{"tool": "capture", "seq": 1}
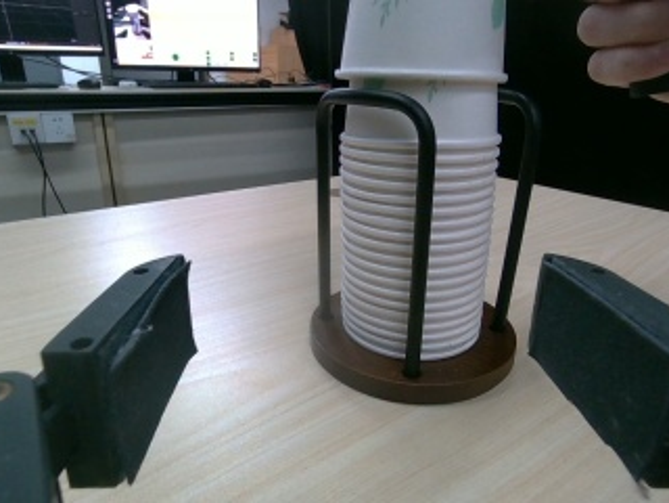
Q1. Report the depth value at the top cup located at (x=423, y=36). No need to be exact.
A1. 17 cm.

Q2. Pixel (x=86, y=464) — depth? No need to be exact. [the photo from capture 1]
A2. 6 cm.

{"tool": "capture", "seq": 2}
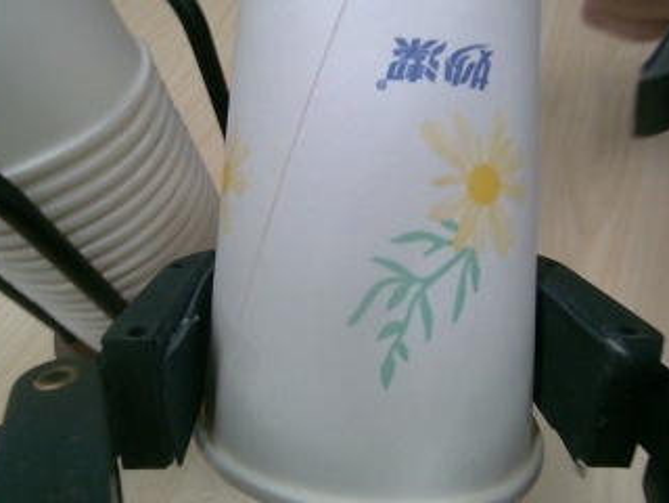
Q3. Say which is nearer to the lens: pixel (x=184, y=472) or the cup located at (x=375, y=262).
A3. The cup located at (x=375, y=262).

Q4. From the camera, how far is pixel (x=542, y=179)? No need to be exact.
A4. 23 cm.

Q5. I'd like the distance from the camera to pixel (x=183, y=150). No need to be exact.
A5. 14 cm.

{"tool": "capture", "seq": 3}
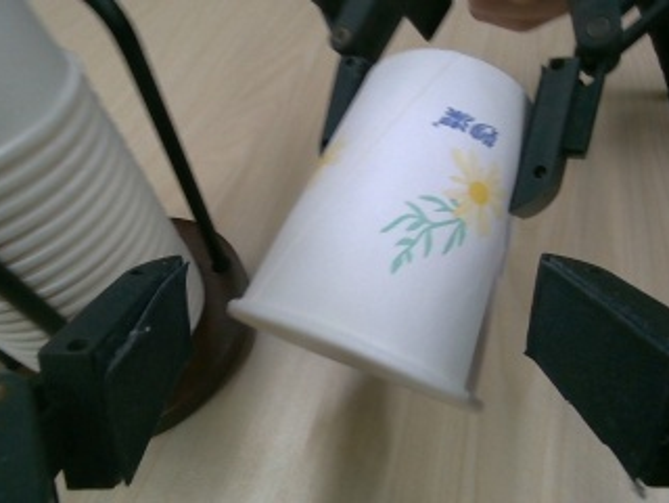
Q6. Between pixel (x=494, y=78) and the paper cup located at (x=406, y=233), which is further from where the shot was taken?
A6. Pixel (x=494, y=78).

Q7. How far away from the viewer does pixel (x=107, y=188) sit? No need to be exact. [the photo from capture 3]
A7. 13 cm.

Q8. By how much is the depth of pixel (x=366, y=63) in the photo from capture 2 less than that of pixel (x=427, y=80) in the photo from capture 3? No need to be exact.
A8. 6 cm.

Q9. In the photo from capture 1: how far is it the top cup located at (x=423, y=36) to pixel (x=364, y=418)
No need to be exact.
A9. 15 cm.

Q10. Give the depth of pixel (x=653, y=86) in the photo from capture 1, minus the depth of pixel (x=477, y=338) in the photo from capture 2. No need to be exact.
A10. 14 cm.

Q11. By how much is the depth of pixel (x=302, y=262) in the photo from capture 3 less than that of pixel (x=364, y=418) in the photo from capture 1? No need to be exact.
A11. 10 cm.

